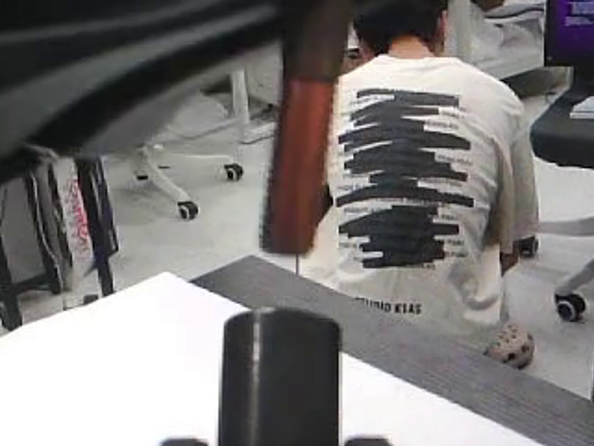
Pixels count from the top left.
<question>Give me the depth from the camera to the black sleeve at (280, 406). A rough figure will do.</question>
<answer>~5 inches</answer>
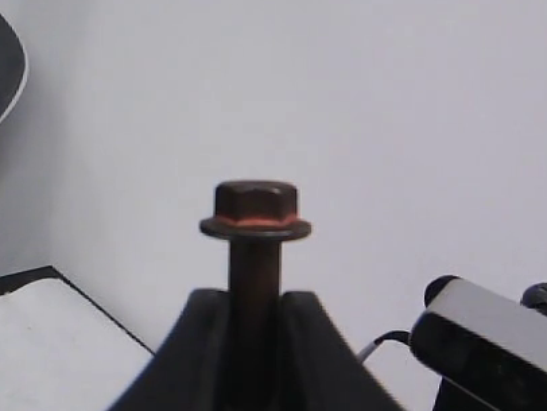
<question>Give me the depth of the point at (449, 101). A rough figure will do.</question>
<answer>~27 inches</answer>
